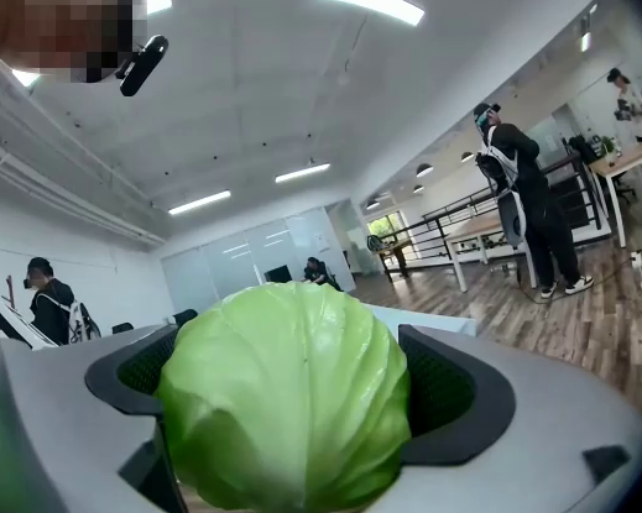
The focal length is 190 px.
How far away from the viewer does the surface at (406, 80) sit?
a. 0.8 meters
b. 0.4 meters
c. 1.3 meters
d. 2.3 meters
d. 2.3 meters
Which has the larger distance to the camera, the surface at (392, 225) or the surface at (390, 246)?
a. the surface at (392, 225)
b. the surface at (390, 246)
a. the surface at (392, 225)
Between the surface at (277, 93) and the surface at (345, 230), what's closest to the camera?
a. the surface at (277, 93)
b. the surface at (345, 230)
a. the surface at (277, 93)
What's the as-the-crow-flies distance from the surface at (344, 228) to the surface at (390, 246)?
a. 1.5 meters
b. 1.1 meters
c. 2.1 meters
c. 2.1 meters
i need the depth for the surface at (344, 228)
a. 5.7 meters
b. 8.1 meters
c. 11.4 meters
a. 5.7 meters
distance from camera to the surface at (349, 186)?
a. 12.5 meters
b. 8.0 meters
c. 19.7 meters
d. 5.1 meters
d. 5.1 meters
